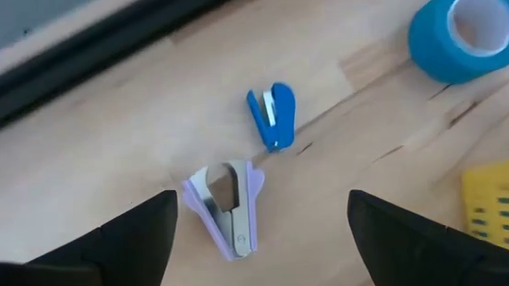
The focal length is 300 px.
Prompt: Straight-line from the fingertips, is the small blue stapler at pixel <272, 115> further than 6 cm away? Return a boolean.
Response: true

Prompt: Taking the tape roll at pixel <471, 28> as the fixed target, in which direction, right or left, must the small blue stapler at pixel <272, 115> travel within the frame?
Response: right

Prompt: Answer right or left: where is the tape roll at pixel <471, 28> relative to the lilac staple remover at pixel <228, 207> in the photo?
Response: right

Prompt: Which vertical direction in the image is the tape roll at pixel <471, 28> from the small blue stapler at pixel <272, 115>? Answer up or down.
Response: up

